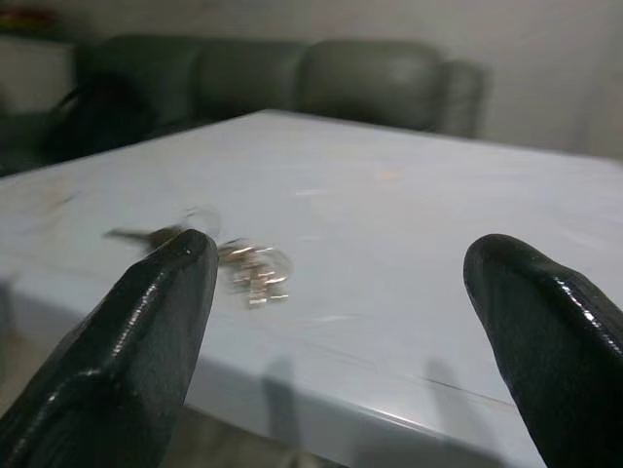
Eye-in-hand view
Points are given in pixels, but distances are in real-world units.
what is distance between the spot at pixel (335, 137) and the spot at pixel (254, 241)
Roughly is fine. Tell me briefly. Answer: Looks like 0.50 meters.
how far behind the spot at pixel (177, 325), depth-wise, is the spot at pixel (214, 230)? Roughly is fine. Answer in a sentence. Answer: The spot at pixel (214, 230) sits 0.25 meters further back.
Say the depth of the spot at pixel (335, 137). Roughly is fine. Answer in a sentence. Answer: The spot at pixel (335, 137) sits about 0.77 meters away.
Measure the straight-line distance from the spot at pixel (45, 184) to the spot at pixel (177, 325). Roughly is fine. Tell me briefly. Answer: Looks like 0.40 meters.
